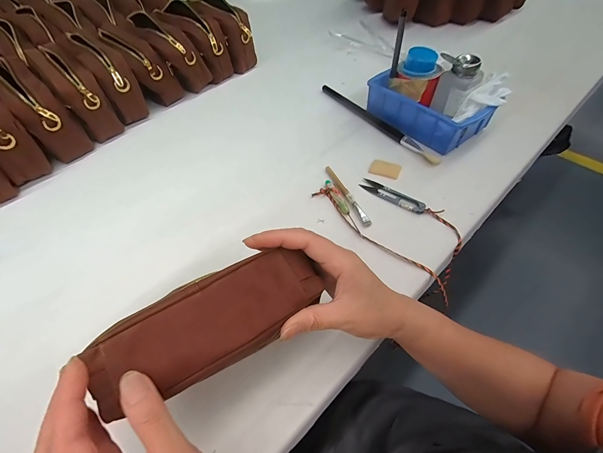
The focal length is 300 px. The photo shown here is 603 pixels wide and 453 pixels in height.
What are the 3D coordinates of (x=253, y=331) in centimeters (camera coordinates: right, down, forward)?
(-3.7, 8.1, 23.0)

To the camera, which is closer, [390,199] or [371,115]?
[390,199]

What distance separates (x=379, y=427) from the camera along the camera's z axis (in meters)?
0.476

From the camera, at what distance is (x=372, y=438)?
465 mm

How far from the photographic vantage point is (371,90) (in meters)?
0.551

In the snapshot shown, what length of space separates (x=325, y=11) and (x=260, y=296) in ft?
3.842

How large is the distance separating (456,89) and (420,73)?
0.246ft

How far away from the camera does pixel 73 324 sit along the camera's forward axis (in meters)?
0.354

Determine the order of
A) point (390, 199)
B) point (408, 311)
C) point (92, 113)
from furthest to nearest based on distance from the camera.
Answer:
point (92, 113), point (390, 199), point (408, 311)

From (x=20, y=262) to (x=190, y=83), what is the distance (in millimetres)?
445

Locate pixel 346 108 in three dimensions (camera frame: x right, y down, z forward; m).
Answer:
(0.091, -0.237, 0.603)

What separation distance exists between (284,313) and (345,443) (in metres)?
0.379

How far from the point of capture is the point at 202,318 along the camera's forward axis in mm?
225

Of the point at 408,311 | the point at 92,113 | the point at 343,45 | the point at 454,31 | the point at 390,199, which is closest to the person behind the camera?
the point at 408,311

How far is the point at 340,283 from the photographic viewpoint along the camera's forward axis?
24.4 centimetres

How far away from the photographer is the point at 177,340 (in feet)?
0.701

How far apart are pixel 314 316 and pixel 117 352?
0.141m

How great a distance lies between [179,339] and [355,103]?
0.542m

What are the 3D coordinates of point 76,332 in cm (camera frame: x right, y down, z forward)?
(-26.3, 12.3, 34.9)

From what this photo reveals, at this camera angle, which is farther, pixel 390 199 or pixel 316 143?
pixel 316 143

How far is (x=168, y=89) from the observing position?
0.601 meters

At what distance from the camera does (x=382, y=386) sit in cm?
55.1
